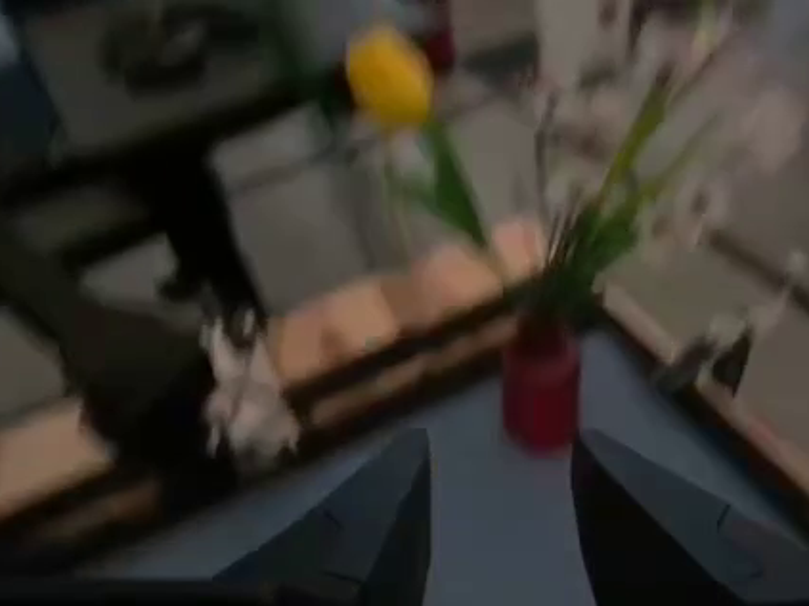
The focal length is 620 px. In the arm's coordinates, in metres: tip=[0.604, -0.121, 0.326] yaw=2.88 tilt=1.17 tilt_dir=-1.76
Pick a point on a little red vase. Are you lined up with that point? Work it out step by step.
Little red vase: at (542, 385)
Going straight down, the gripper lands: below the image
Offset right in the image ~ 0.014 m
Offset up in the image ~ 0.224 m
Image right, in the arm's axes = (cos(yaw), sin(yaw)) = (cos(2.88), sin(2.88)) = (-0.966, 0.259)
Image up, in the arm's axes = (-sin(yaw), cos(yaw)) = (-0.259, -0.966)
Move = offset right * image right + offset up * image up = 0.014 * (-0.966, 0.259) + 0.224 * (-0.259, -0.966) = (-0.072, -0.213) m
Target = tip + move = (0.604, -0.121) + (-0.072, -0.213) = (0.532, -0.334) m
Length of the move = sqrt((-0.072)**2 + (-0.213)**2) = 0.225 m
Lined up (within 0.02 m)? 0.225 >= 0.02, so no
